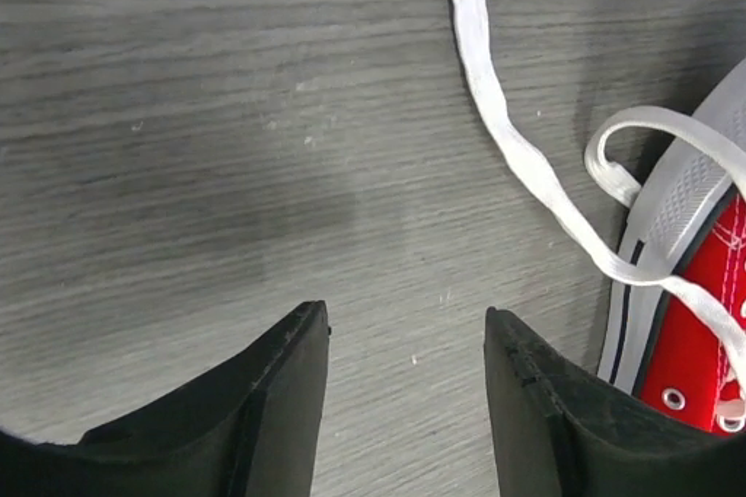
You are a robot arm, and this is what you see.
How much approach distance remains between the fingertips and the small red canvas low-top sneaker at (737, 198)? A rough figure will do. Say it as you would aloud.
Two inches
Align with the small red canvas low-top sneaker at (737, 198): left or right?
Right
